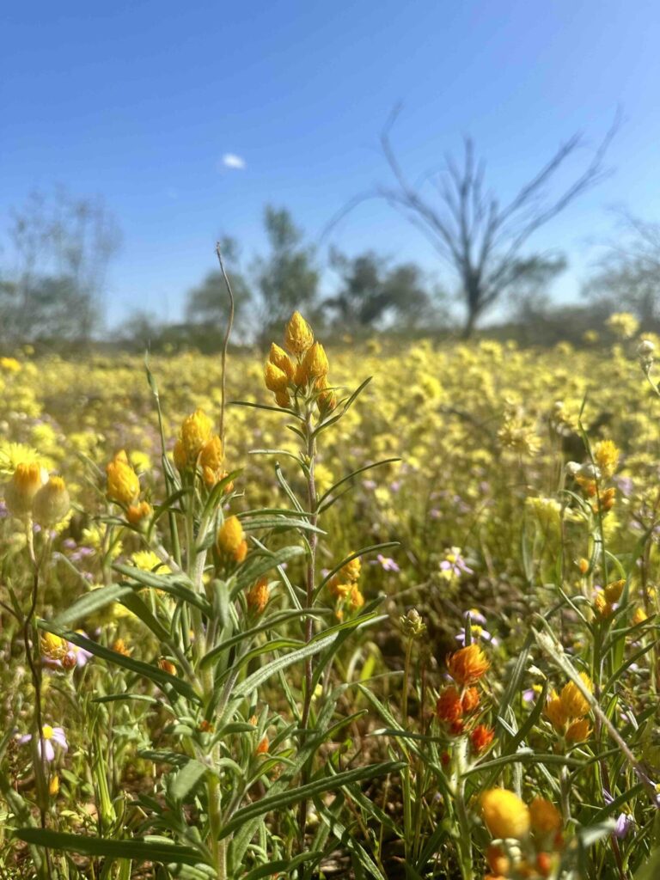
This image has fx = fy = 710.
1. In the real world, how wide is the yellow flower cluster near 299,368? In metres, please. A rough figure will do.
0.03 m
2. Width of the yellow everlasting flower near 121,480 please. In metres, please. A rough figure will do.
0.01 m
3. For a two-finger grasp, how wide is the yellow flower bud near 195,435? In metres, please. A rough figure will do.
0.01 m
4. From end to end, how long is the yellow flower cluster near 299,368? In metres, please. A rough figure will do.
0.05 m
5. Next: the narrow green leaf near 109,846 or the yellow flower cluster near 299,368, which is closer to the camera?
The narrow green leaf
6. Distance of the yellow flower bud near 195,435 relative to the narrow green leaf near 109,846? In metres, please. A rough figure will do.
0.14 m
7. How long would the yellow flower bud near 195,435 be if I held it up to a ruler? In metres, please. A rough figure will do.
0.02 m
